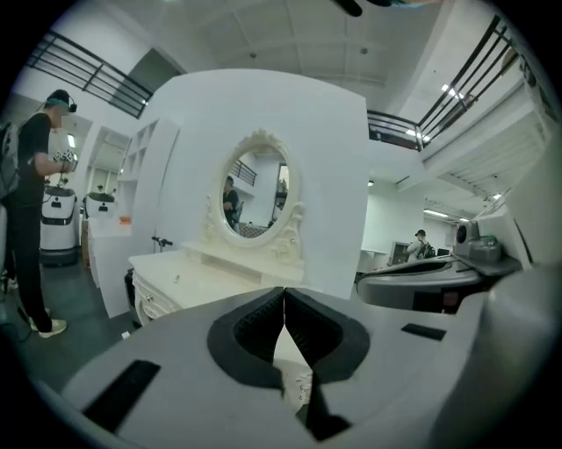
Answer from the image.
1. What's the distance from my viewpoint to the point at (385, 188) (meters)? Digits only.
3.22
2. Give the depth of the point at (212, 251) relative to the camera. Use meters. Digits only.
0.69
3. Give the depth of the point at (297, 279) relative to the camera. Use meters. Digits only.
0.53
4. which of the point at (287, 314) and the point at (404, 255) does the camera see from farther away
point at (404, 255)
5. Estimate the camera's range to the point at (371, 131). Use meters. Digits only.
2.20
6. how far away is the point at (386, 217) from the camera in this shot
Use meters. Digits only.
3.21
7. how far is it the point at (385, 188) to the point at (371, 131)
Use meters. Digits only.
1.73
